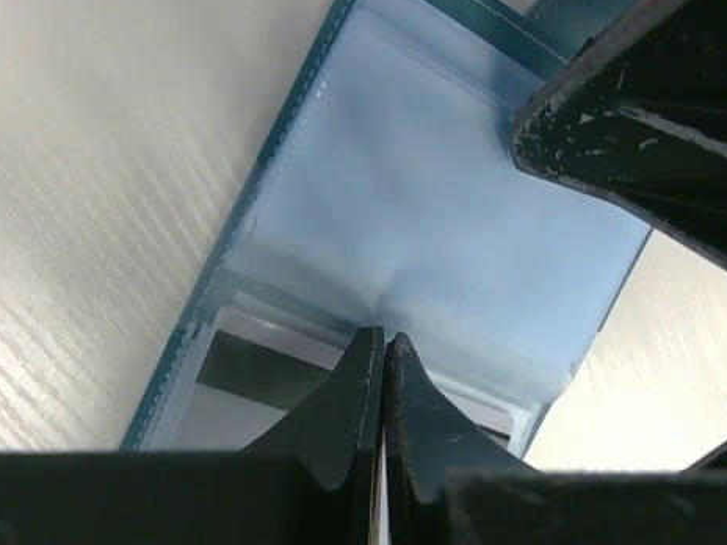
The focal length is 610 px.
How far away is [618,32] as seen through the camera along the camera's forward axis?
0.319 feet

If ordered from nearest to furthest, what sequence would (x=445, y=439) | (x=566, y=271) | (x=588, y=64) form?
1. (x=445, y=439)
2. (x=588, y=64)
3. (x=566, y=271)

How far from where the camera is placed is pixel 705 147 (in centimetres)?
9.7

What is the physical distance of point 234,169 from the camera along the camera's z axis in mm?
137

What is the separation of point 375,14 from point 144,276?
77 millimetres

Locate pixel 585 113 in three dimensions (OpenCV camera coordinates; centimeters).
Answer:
(4.3, -3.1, 11.6)

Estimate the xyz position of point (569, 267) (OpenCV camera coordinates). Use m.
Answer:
(0.054, -0.001, 0.158)

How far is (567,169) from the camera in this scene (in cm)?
13.1

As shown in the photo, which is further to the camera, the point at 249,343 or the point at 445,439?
the point at 249,343

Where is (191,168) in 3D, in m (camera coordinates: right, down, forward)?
(-0.037, -0.023, 0.135)

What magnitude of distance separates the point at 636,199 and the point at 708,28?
40 millimetres

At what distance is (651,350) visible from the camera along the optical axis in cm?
17.9

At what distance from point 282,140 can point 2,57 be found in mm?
57

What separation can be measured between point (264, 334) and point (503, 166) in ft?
0.227

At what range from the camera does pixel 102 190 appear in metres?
0.131

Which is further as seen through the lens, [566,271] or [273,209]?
[566,271]

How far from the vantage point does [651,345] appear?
0.178m

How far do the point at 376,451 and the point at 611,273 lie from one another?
0.100 m

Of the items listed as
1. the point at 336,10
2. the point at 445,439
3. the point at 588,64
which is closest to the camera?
the point at 445,439

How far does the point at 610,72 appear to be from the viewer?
10.5 centimetres

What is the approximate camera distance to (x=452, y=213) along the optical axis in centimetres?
14.6

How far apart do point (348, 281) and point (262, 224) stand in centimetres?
2.4
